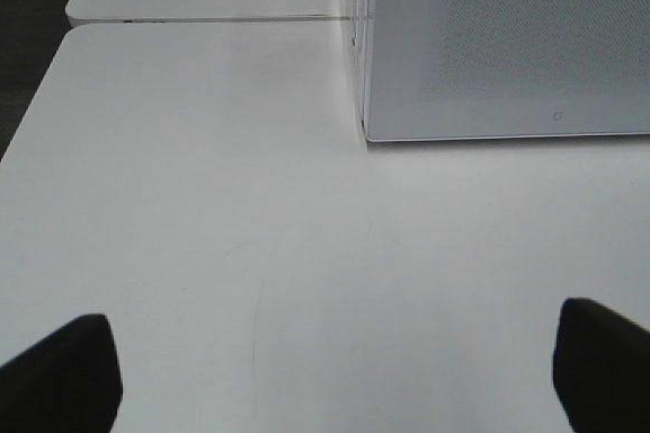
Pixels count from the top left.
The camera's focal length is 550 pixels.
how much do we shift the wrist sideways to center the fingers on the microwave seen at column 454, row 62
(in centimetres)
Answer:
Right by 10.3 centimetres
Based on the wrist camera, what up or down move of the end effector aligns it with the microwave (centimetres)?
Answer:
Up by 4.1 centimetres
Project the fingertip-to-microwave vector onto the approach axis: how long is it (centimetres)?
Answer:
Roughly 38.5 centimetres
